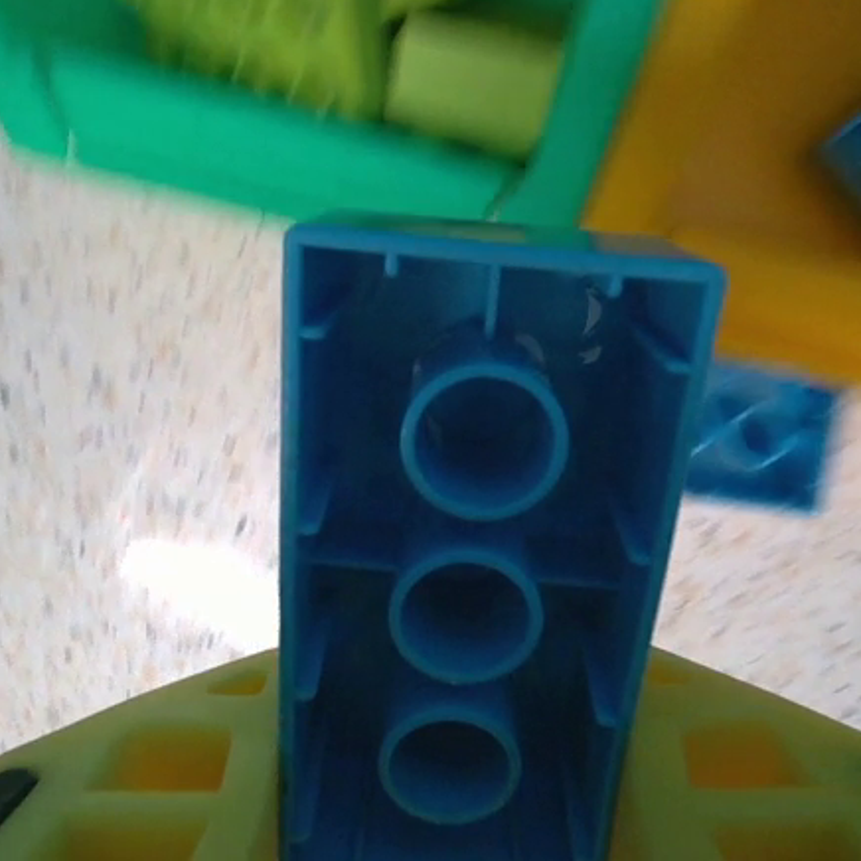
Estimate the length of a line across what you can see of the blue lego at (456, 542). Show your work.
Real span ≈ 3.3 cm
Opposite edges: (282, 540), (668, 545)
Span in pixels = √((668 - 282)² + (545 - 540)²) = 386 px
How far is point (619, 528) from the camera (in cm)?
6.9
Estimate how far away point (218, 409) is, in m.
0.201
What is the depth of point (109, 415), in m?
0.204
